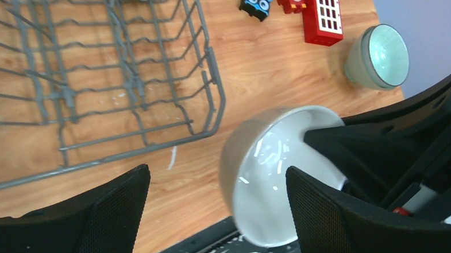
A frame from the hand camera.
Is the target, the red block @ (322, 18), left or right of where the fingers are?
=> right
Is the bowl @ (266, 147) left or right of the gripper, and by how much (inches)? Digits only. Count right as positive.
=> 1.7
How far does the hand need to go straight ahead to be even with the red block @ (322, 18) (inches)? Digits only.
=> 14.5
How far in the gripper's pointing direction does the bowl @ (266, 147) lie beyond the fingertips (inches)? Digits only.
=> 2.3
